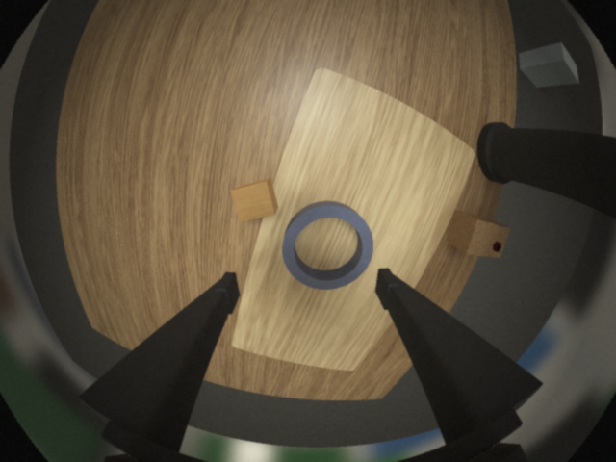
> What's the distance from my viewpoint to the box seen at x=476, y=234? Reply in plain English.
The distance from the camera to the box seen at x=476, y=234 comes out to 8.2 in.
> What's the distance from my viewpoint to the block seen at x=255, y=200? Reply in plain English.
The distance from the camera to the block seen at x=255, y=200 comes out to 8.1 in.
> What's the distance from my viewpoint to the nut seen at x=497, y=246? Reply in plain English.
The distance from the camera to the nut seen at x=497, y=246 comes out to 8.2 in.
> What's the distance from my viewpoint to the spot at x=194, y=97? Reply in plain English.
The distance from the camera to the spot at x=194, y=97 comes out to 7.6 in.
